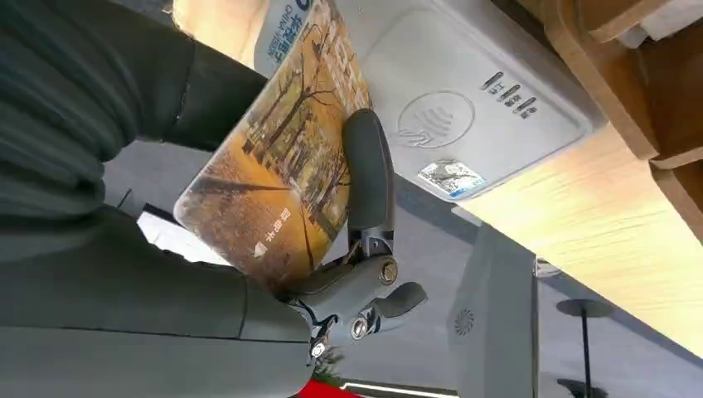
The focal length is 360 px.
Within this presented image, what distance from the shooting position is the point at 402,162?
0.562ft
